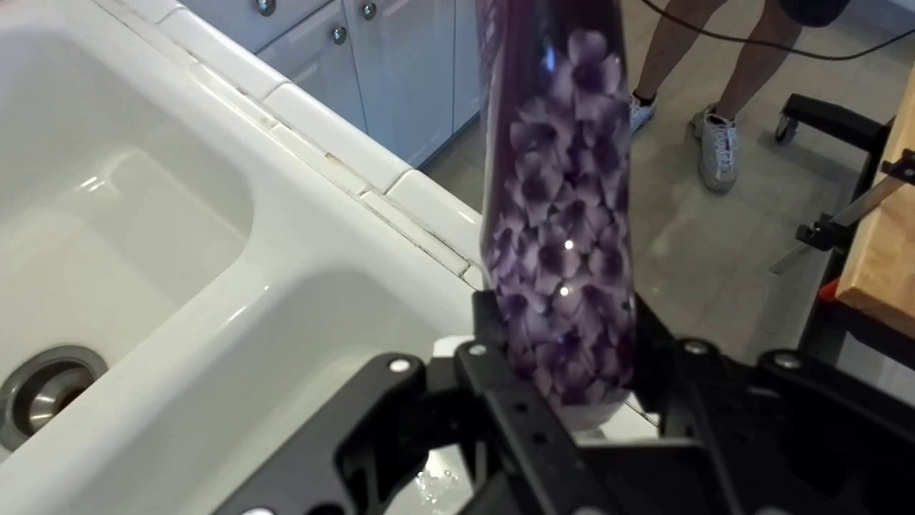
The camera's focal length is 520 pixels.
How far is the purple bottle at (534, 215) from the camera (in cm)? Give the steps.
True span ≈ 4.0 cm
Edges: (484, 217), (626, 212)
Span in pixels = √((626 - 484)² + (217 - 212)²) = 142 px
Distance from the camera = focal length × true span / span in pixels = 520 × 4.0 / 142 = 14.6 cm
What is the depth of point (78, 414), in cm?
38.6
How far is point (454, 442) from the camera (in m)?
0.12
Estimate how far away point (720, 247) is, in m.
1.65
